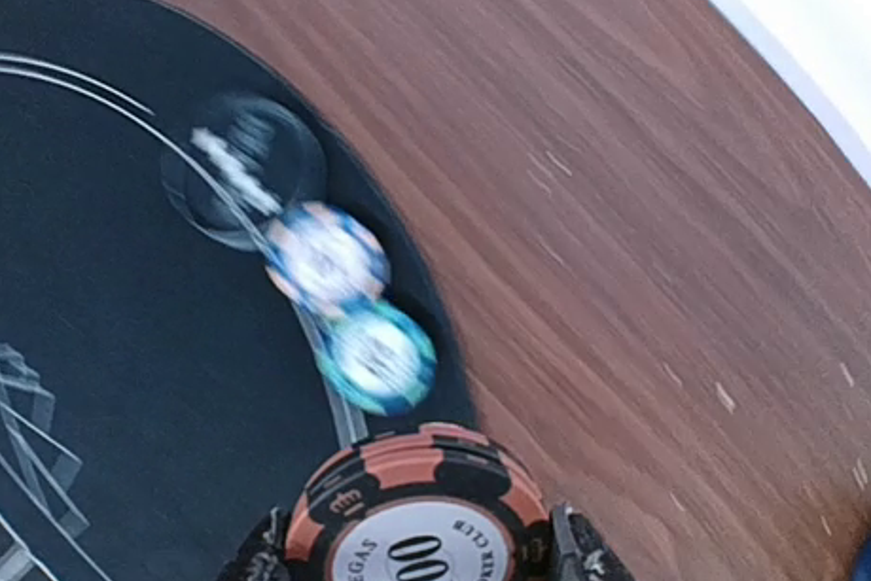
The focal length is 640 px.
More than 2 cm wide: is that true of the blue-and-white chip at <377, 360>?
Yes
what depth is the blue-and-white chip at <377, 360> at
About 24.0 cm from the camera.
